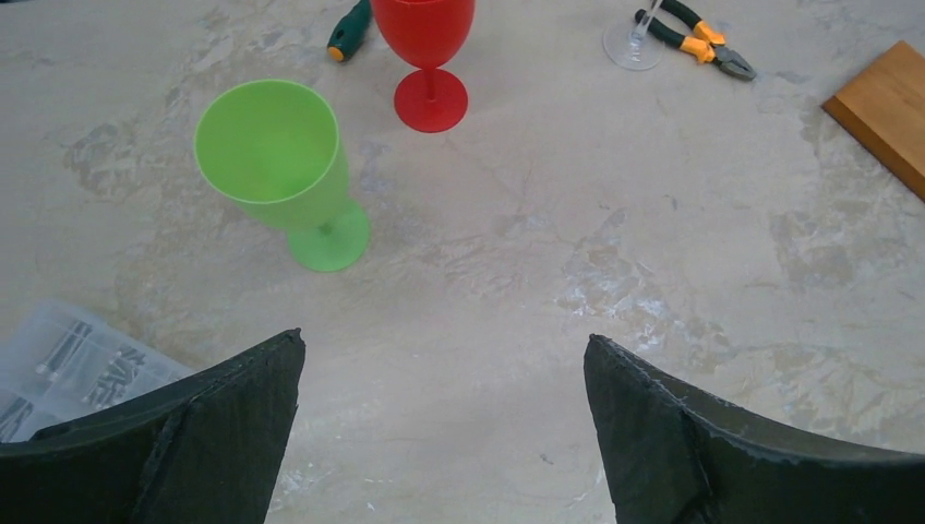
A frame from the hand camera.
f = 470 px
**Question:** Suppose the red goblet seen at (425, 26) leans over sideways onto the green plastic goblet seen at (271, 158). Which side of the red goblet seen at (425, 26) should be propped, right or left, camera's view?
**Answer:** left

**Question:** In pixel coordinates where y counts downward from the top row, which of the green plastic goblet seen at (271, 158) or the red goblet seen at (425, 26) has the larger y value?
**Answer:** the green plastic goblet

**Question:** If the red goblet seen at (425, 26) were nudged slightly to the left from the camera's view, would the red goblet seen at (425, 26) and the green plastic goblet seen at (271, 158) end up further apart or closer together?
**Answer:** closer together

